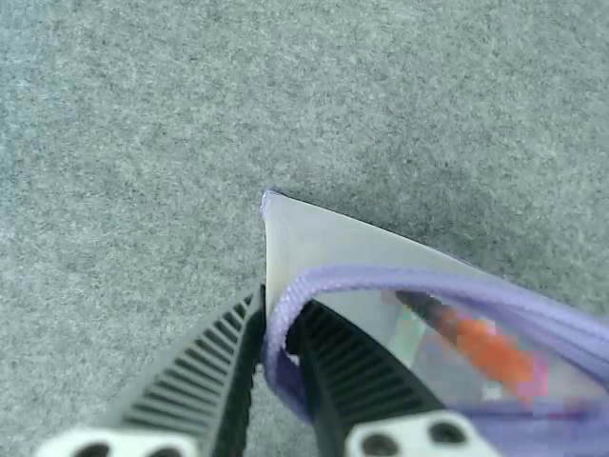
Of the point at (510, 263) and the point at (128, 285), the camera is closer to the point at (128, 285).
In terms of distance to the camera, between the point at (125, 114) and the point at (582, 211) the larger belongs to the point at (582, 211).
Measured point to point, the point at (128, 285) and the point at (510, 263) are 273 mm apart.
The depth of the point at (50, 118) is 283 mm.
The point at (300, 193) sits 304 mm from the camera.
